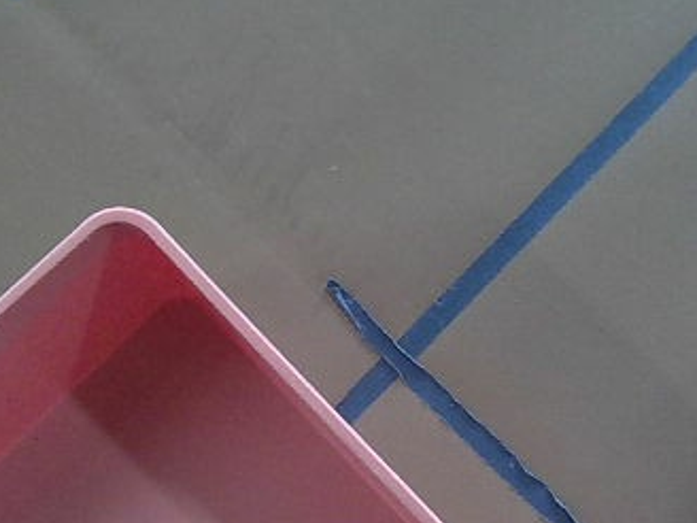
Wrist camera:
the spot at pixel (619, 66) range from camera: 39 cm
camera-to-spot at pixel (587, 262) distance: 37 cm
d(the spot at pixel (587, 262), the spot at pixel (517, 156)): 5 cm
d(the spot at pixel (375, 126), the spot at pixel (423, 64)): 3 cm
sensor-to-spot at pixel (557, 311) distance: 37 cm
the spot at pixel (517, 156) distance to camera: 38 cm
